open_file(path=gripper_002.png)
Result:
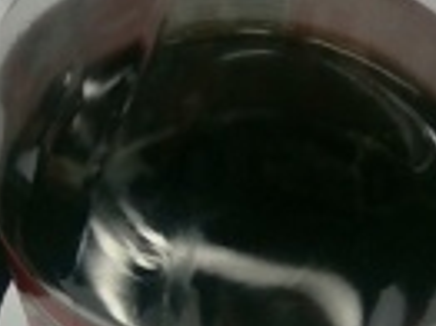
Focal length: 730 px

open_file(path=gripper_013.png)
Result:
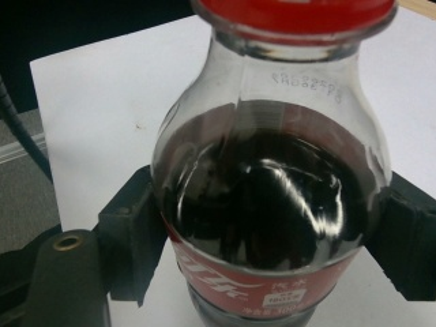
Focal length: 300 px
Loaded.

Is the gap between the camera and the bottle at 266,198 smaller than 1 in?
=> no
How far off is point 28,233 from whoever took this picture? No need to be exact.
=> Approximately 34 in.
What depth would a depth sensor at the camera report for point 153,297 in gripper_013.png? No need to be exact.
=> Roughly 7 in from the viewpoint.
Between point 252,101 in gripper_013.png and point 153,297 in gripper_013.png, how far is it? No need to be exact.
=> My estimate is 6 in.
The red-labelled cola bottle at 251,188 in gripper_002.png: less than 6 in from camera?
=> yes
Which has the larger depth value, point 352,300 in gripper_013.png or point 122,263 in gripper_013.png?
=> Point 352,300 in gripper_013.png is the farther one.
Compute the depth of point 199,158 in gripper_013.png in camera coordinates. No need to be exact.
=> Its depth is about 3 in.
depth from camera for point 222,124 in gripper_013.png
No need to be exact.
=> Maybe 3 in.
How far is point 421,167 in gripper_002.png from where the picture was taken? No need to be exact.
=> The camera is 3 in from point 421,167 in gripper_002.png.
